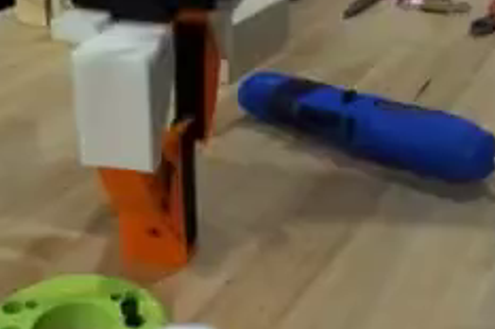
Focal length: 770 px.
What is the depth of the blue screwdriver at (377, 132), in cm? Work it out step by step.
Physical size ≈ 4.4 cm
Edge pixels: (371, 160), (385, 101)
Size in the image = √((385 − 371)² + (160 − 101)²) = 61 px
Distance = focal length × physical size / size in the image = 770 × 4.4 / 61 = 55.5 cm
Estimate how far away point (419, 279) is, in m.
0.460
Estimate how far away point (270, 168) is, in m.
0.554
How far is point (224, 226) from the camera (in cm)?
48.8
